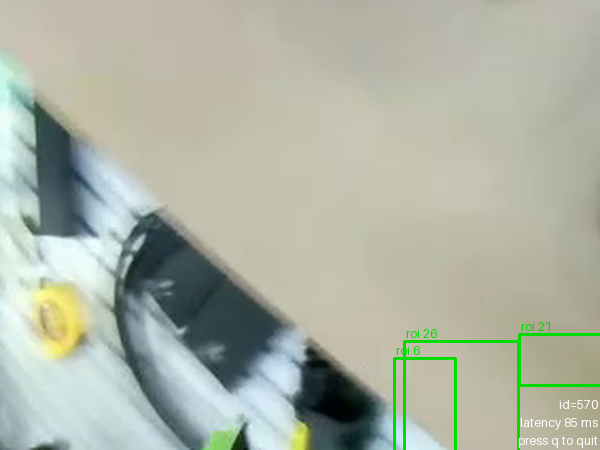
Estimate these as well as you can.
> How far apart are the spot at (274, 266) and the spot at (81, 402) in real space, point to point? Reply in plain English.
Somewhere around 41 centimetres.
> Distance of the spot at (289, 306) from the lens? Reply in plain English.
That's 36 centimetres.
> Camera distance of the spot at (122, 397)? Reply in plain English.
66 centimetres.
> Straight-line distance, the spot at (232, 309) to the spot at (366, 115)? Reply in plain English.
Around 26 centimetres.
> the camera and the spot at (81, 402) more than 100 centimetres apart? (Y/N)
N.
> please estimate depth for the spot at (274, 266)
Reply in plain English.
36 centimetres from the camera.
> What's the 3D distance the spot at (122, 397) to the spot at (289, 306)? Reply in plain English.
About 35 centimetres, straight-line.
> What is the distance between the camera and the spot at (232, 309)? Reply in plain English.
Its depth is about 55 centimetres.
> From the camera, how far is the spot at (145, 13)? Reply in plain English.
The camera is 37 centimetres from the spot at (145, 13).
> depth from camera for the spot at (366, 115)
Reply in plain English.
32 centimetres.
